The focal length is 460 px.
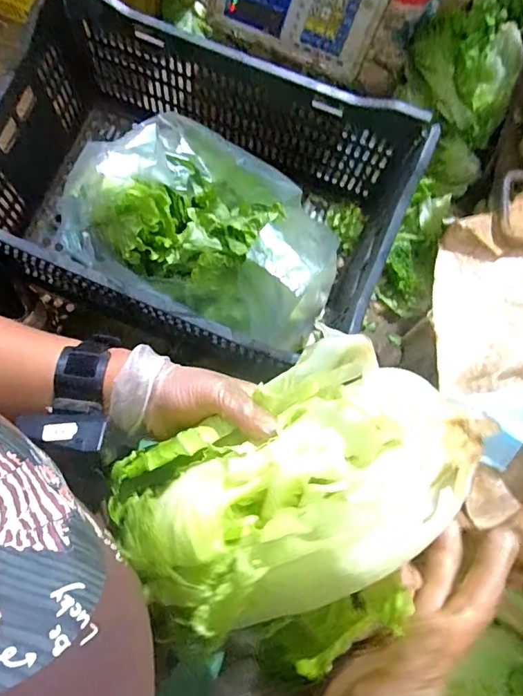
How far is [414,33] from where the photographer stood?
96.7cm

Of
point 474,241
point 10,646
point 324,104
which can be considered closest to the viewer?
point 10,646

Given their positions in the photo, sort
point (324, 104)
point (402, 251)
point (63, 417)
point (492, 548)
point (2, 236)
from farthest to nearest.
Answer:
point (402, 251) → point (324, 104) → point (2, 236) → point (63, 417) → point (492, 548)

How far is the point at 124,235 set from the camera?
62.7 centimetres

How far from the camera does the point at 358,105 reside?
69.5cm

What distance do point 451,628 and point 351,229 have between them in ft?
2.465

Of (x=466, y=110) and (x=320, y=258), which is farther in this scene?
(x=466, y=110)

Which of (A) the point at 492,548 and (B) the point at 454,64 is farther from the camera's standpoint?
(B) the point at 454,64

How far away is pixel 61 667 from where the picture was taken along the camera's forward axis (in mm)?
164

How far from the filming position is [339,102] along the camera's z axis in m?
0.700

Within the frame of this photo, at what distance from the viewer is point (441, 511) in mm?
229

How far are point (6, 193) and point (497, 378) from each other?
742 millimetres

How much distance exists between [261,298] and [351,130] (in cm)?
30.8

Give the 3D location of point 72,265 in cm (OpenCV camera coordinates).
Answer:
(-26.0, -11.0, 60.6)

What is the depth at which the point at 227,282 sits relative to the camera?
678 millimetres

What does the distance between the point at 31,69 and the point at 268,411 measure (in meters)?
0.696

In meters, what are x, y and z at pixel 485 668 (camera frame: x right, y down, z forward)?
(0.207, 0.302, 0.429)

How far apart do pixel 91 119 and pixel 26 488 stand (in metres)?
0.850

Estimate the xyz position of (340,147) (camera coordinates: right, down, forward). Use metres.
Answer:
(0.120, -0.317, 0.778)

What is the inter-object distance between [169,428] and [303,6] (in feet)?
2.128

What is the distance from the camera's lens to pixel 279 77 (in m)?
0.688

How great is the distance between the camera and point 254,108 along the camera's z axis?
2.516 feet

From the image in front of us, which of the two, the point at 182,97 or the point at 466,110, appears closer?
the point at 182,97
